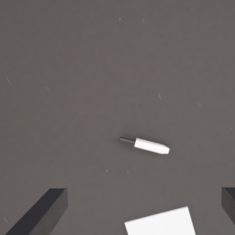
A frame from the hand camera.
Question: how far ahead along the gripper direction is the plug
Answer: 102 millimetres

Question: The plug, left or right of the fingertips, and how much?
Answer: 5 millimetres right

